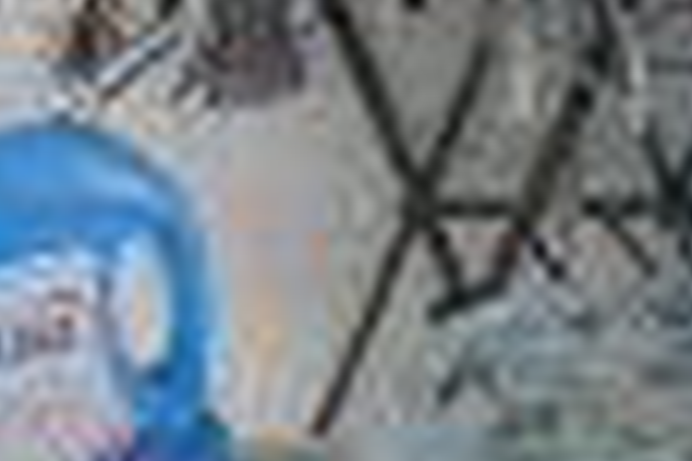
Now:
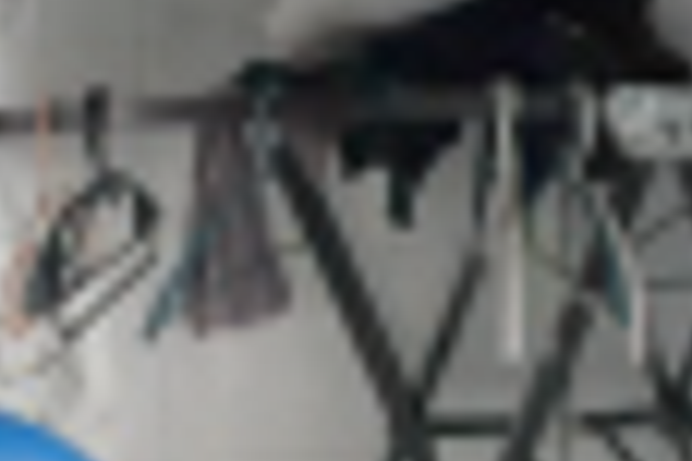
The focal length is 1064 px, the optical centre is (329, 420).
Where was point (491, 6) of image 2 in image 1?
out of view
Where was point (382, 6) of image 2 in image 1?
out of view
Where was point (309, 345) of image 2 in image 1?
[321, 131]
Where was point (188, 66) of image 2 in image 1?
out of view
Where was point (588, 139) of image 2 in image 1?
out of view
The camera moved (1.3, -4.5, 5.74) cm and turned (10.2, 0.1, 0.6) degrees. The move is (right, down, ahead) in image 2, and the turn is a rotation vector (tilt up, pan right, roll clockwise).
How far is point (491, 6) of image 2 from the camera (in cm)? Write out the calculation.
In image 1: out of view, so can't triangulate
Depth by eye: about 113.6 cm
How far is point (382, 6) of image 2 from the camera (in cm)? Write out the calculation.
In image 1: out of view, so can't triangulate
Depth by eye: about 111.7 cm
